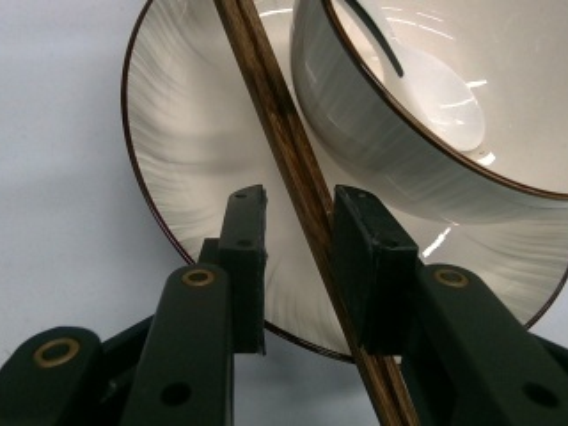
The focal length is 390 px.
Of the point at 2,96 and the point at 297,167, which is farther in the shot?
the point at 2,96

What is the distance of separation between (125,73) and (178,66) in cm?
2.9

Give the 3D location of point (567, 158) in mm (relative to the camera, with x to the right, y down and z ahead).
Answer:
(94, -18, 133)

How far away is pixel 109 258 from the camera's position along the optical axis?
133mm

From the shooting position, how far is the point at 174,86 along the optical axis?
0.468 ft

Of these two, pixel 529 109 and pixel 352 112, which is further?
pixel 529 109

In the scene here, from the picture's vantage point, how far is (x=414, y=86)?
149 millimetres

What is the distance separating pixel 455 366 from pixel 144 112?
0.11m

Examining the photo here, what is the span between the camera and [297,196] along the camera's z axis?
0.336 feet

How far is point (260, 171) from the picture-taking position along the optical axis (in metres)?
0.15

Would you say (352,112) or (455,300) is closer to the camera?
(455,300)

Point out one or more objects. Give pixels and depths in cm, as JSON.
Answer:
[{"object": "chopstick", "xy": [267, 80], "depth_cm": 10.4}, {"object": "plate", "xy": [187, 134], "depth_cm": 14.3}]

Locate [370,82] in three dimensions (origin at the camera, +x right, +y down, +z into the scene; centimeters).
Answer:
(1.9, -3.0, 8.9)

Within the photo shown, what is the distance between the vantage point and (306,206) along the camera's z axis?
0.334 feet

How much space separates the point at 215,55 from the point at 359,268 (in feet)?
0.38

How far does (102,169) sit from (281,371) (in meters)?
0.10

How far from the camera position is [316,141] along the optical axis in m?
0.11

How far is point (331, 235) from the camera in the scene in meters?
0.10
